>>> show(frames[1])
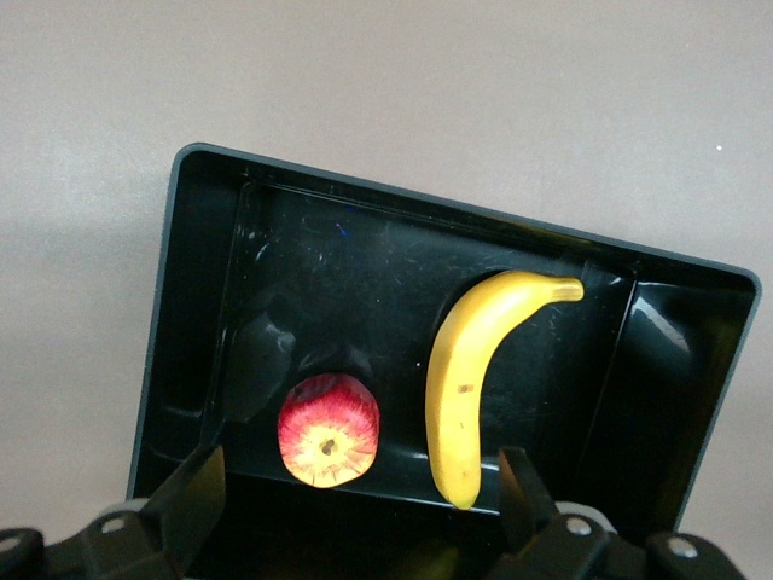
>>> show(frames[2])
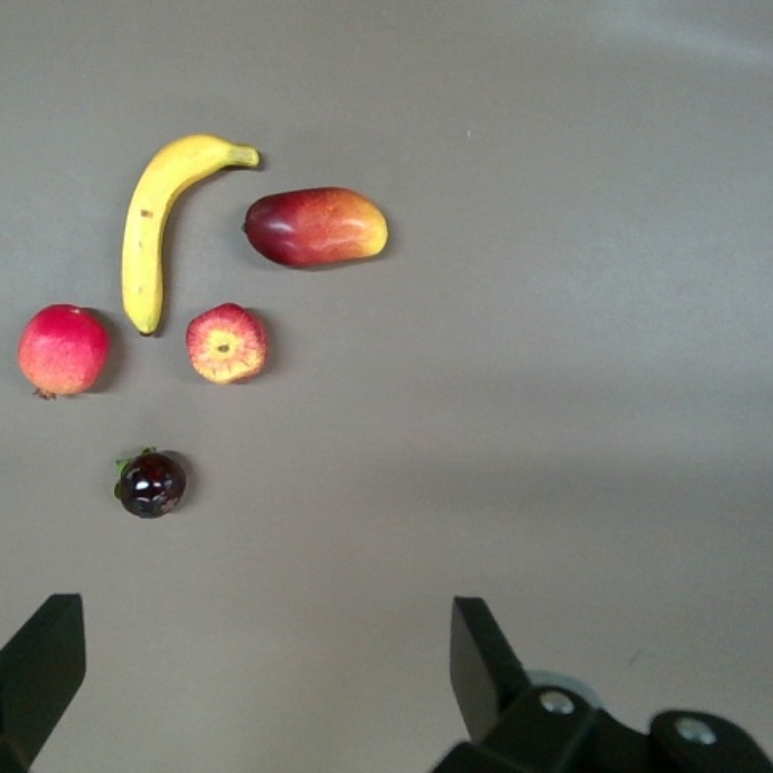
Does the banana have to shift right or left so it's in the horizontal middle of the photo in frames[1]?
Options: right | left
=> left
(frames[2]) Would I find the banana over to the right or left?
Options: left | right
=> left
